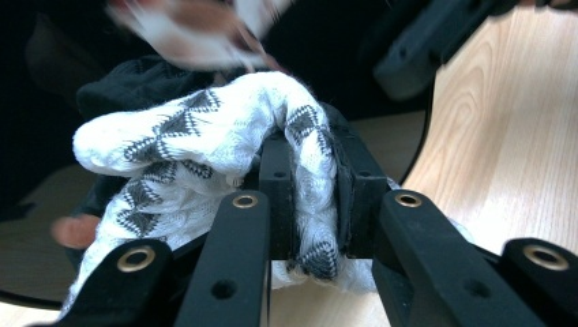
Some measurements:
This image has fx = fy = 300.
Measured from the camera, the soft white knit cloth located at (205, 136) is 8 cm away.
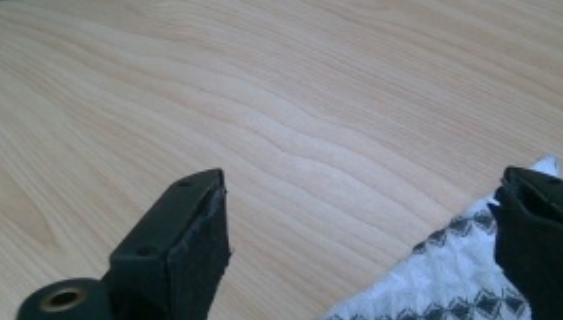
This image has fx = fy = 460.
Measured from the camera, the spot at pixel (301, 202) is 23 cm away.
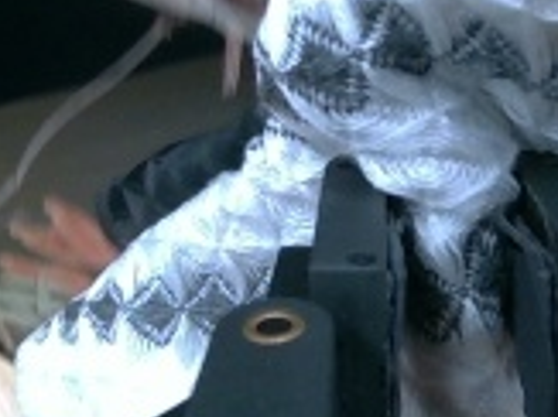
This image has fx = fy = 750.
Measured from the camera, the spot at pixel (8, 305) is 18 cm away.
